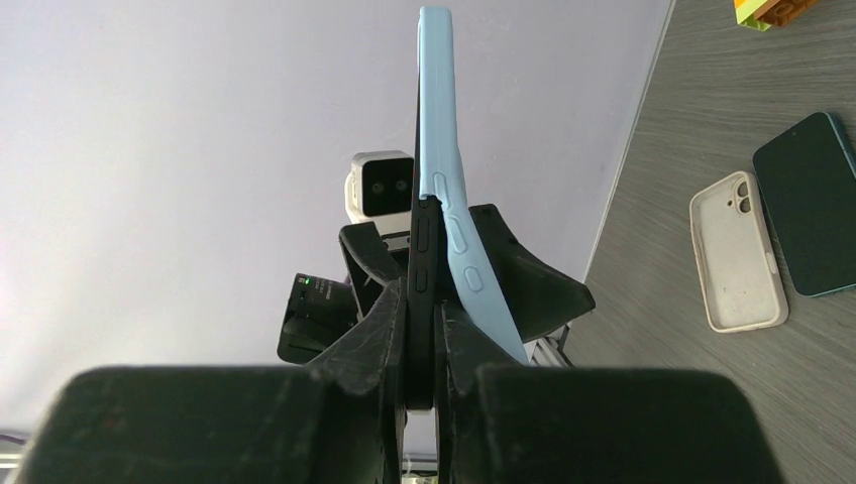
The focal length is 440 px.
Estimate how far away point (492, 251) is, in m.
0.271
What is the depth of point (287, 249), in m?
0.680
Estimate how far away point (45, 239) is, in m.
0.621
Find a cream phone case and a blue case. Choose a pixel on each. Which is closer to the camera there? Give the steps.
Cream phone case: at (735, 259), depth ≈ 42.2 cm
Blue case: at (441, 176), depth ≈ 13.2 cm
Comparison: 13.2 < 42.2
Closer: blue case
